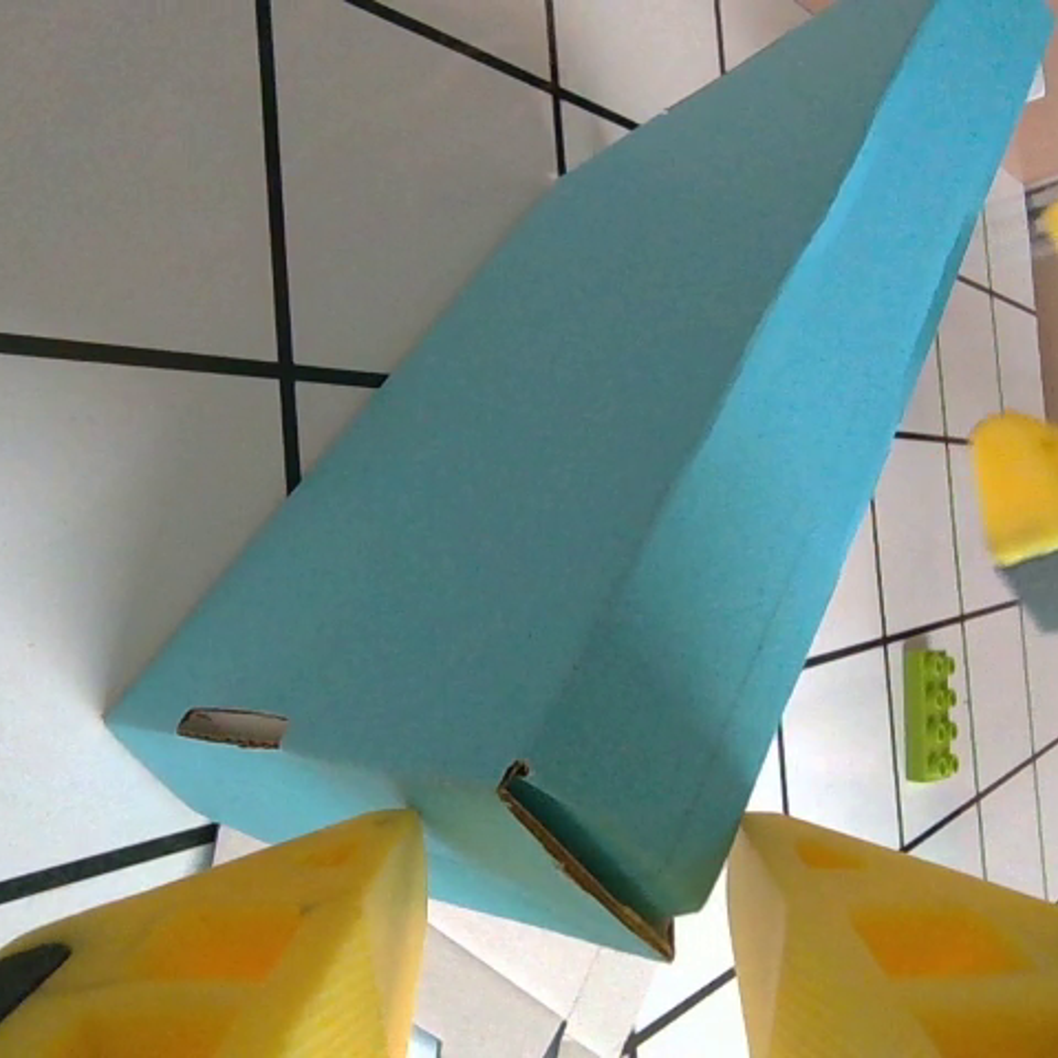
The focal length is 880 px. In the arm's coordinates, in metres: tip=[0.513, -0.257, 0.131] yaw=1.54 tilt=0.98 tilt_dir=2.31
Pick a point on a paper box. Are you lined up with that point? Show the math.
Paper box: pixel (527, 616)
Going straight down, the gripper lands at: (573, 851)
Error right in the picture ≈ -0.004 m
Error up in the picture ≈ 0.025 m
Picture right, in the arm's axes = (cos(yaw), sin(yaw)) = (cos(1.54), sin(1.54)) = (0.031, 1.000)
Picture up, in the arm's axes = (-sin(yaw), cos(yaw)) = (-1.000, 0.031)
Move = error right × picture right + error up × picture up = -0.004 × (0.031, 1.000) + 0.025 × (-1.000, 0.031) = (-0.025, -0.003) m
Goal = tip + move = (0.513, -0.257) + (-0.025, -0.003) = (0.488, -0.260) m
Distance to move = √((-0.025)² + (-0.003)²) = 0.025 m
Lined up (within 0.02 m)? 0.025 ≥ 0.02, so no
